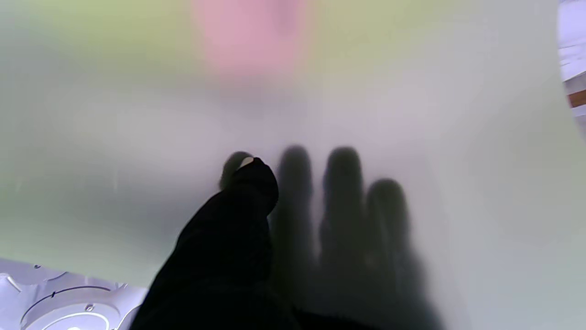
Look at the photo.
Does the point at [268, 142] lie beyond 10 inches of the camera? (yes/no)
No.
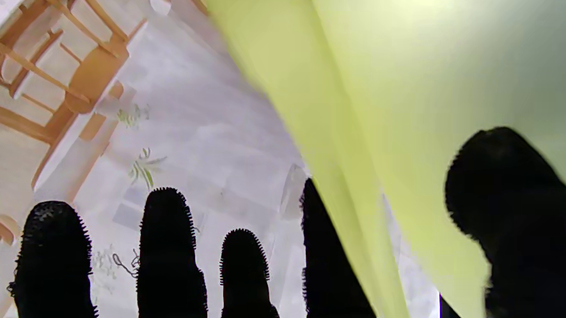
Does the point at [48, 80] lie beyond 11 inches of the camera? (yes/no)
Yes.
